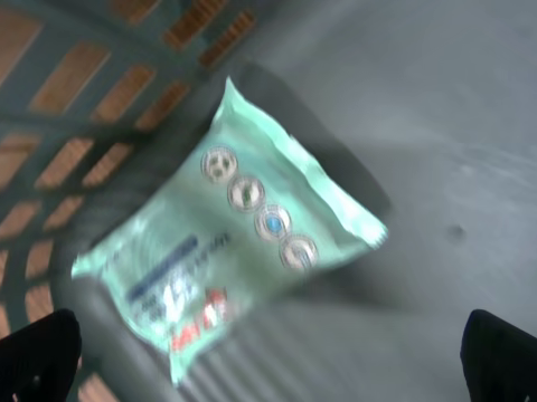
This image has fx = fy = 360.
The straight-line distance between the gripper tips and the teal packet is 6 cm.
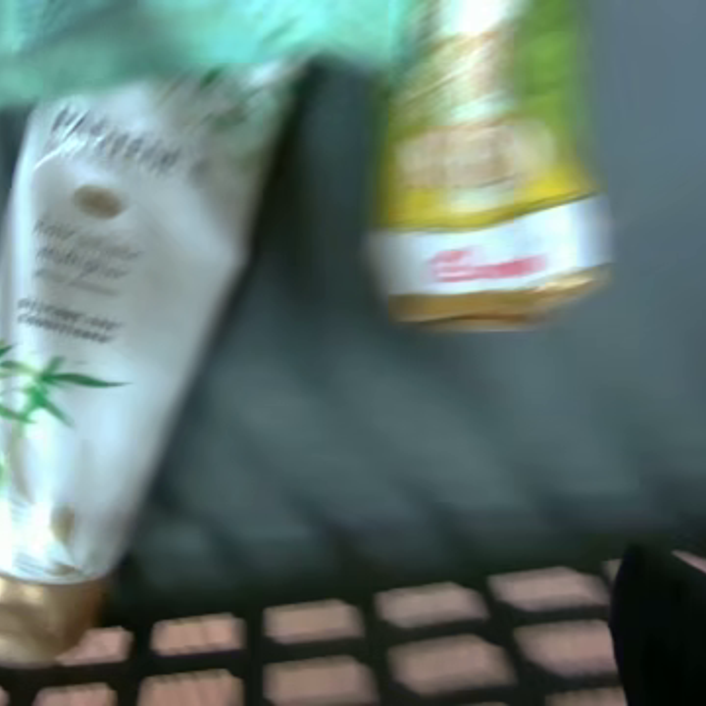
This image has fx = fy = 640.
The straight-line distance between the gripper tips and the gold cap at (16,620) is 11 cm.
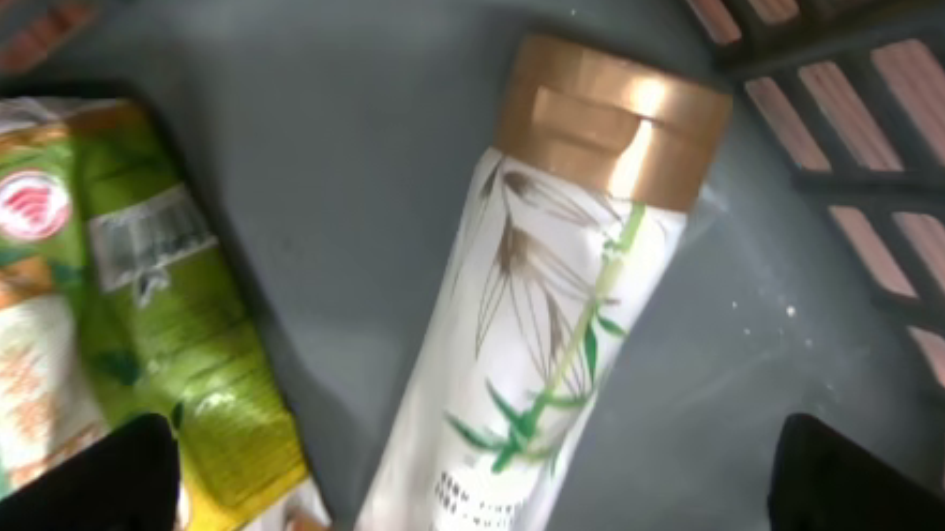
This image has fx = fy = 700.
The straight-line distance between the gripper tips and the gold cap is 7 cm.
